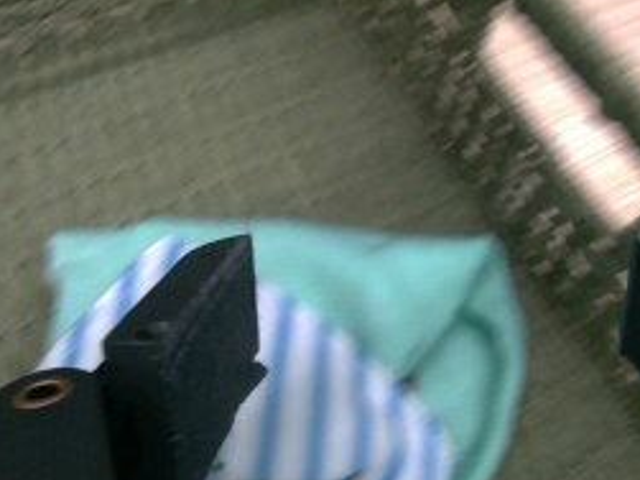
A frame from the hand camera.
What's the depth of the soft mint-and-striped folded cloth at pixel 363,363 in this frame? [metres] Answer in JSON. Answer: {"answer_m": 0.204}
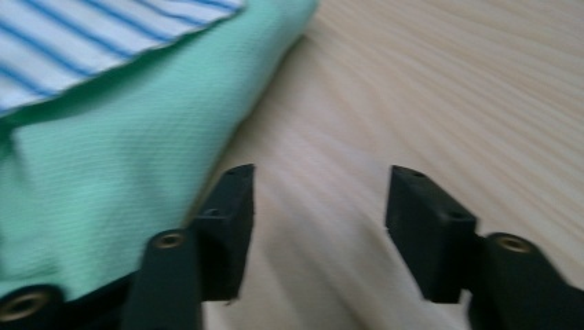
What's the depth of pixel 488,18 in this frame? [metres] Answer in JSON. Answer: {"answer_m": 0.177}
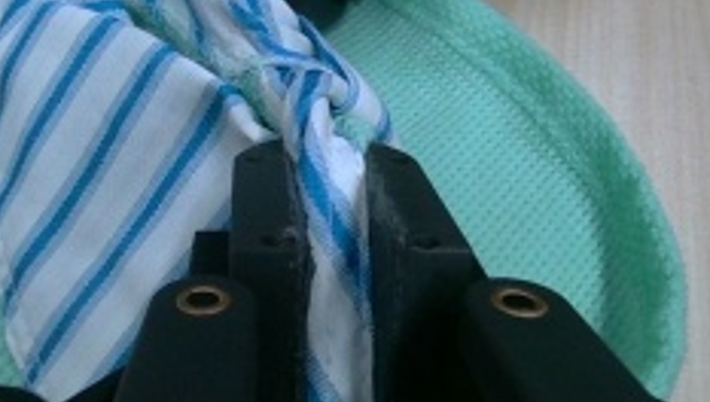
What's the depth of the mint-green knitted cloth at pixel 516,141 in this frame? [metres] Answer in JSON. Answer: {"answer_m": 0.176}
